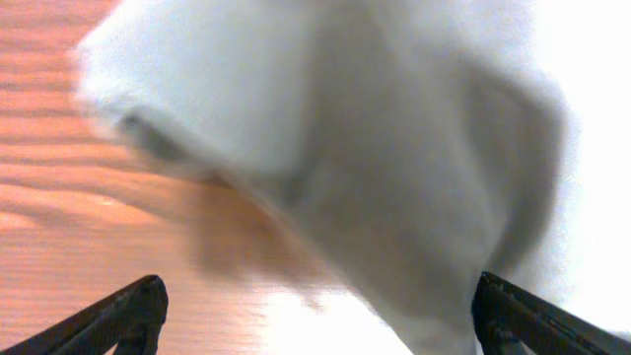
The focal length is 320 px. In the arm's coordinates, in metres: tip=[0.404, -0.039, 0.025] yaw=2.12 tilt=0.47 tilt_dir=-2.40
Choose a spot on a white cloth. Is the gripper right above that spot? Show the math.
White cloth: at (390, 112)
Where the gripper would land: (323, 260)
Error right in the image ≈ 0.026 m
Error up in the image ≈ 0.060 m
Image right, in the arm's axes = (cos(yaw), sin(yaw)) = (cos(2.12), sin(2.12)) = (-0.522, 0.853)
Image up, in the arm's axes = (-sin(yaw), cos(yaw)) = (-0.853, -0.522)
Move = error right × image right + error up × image up = 0.026 × (-0.522, 0.853) + 0.060 × (-0.853, -0.522) = (-0.065, -0.009) m
New position = tip + move = (0.404, -0.039) + (-0.065, -0.009) = (0.339, -0.048) m
Distance to move = √((-0.065)² + (-0.009)²) = 0.066 m
Lined up (within 0.02 m)? 0.066 ≥ 0.02, so no
